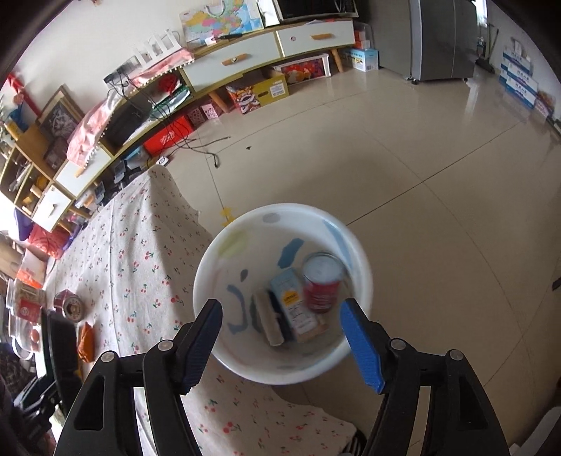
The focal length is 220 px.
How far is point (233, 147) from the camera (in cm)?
82.1
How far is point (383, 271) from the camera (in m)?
0.482
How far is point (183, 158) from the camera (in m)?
0.895
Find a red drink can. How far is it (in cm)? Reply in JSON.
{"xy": [322, 269], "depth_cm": 25.0}
